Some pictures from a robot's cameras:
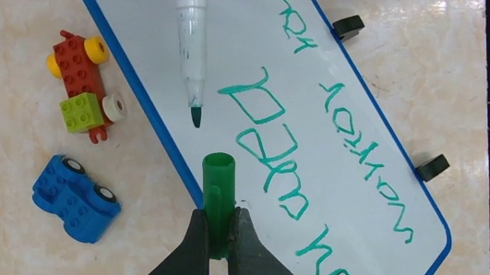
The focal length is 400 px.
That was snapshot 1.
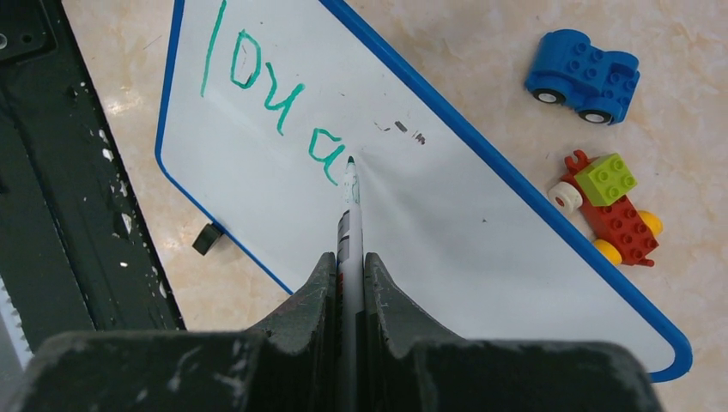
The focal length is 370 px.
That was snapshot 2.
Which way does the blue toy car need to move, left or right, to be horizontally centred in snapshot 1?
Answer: right
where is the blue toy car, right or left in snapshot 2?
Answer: right
